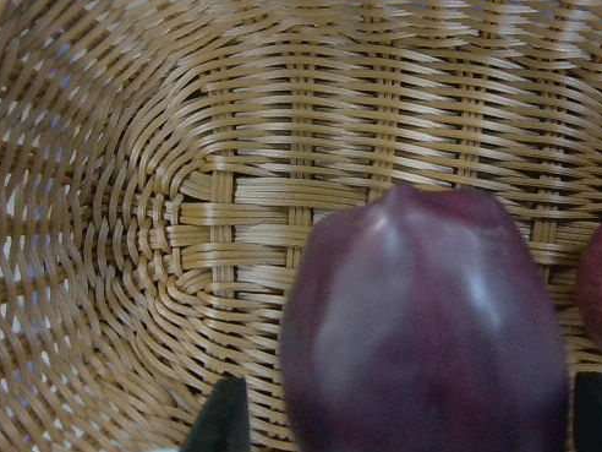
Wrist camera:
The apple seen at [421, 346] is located 29 millimetres from the end effector's fingertips.
